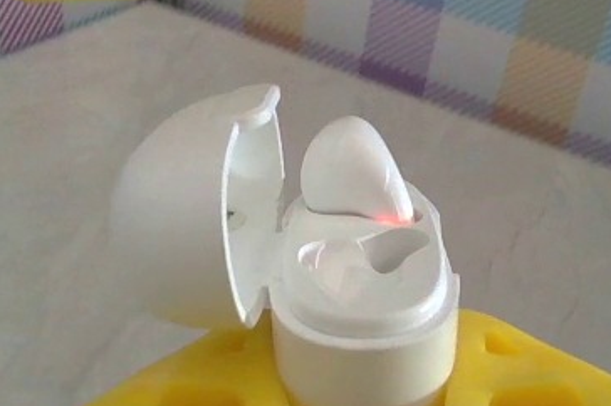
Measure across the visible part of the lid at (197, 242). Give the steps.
Actual size ≈ 2.5 cm
Edge pixels: (197, 103), (197, 326)
Size in pixels = 326 − 103 = 223 px
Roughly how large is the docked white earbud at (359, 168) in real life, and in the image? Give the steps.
Actual size ≈ 1.3 cm
Edge pixels: (304, 160), (400, 174)
Size in pixels = √((400 − 304)² + (174 − 160)²) = 97 px
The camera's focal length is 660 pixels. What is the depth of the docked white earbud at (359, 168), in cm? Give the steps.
Depth = focal length × actual size ÷ size in pixels = 660 × 1.3 ÷ 97 = 8.8 cm
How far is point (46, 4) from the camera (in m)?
0.733
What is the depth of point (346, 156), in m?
0.084
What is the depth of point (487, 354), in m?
0.074
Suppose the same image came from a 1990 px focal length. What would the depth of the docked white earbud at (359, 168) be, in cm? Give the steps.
Depth = focal length × actual size ÷ size in pixels = 1990 × 1.3 ÷ 97 = 26.7 cm
